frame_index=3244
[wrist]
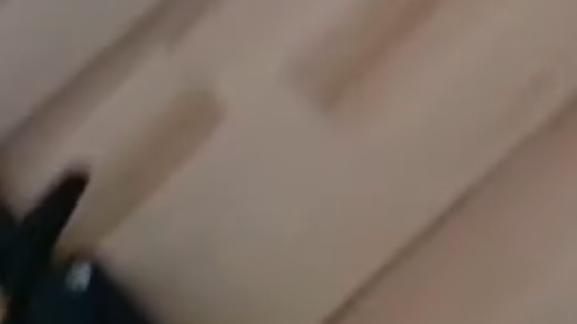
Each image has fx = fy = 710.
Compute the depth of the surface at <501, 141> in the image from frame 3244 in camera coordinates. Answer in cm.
28

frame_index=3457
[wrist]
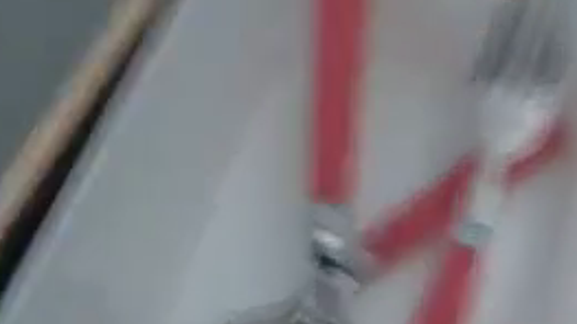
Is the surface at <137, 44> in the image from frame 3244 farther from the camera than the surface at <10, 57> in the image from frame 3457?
no

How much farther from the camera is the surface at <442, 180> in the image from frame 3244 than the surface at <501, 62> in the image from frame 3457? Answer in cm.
5

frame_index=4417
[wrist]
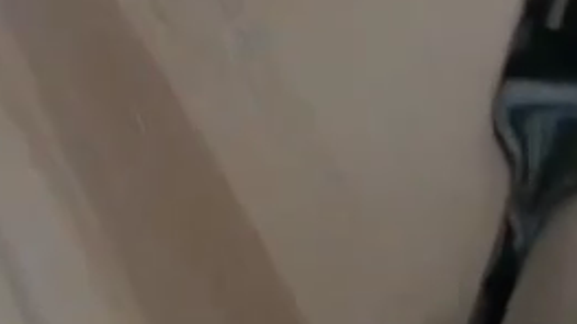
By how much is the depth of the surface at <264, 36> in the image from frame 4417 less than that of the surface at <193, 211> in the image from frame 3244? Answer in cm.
19

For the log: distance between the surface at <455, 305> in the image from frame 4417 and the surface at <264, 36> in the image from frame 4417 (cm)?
6

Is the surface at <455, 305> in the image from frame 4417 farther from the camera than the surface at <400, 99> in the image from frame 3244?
no

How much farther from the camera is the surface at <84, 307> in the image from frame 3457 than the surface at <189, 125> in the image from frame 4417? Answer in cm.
6

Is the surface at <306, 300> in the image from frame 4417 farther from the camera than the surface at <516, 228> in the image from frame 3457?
no

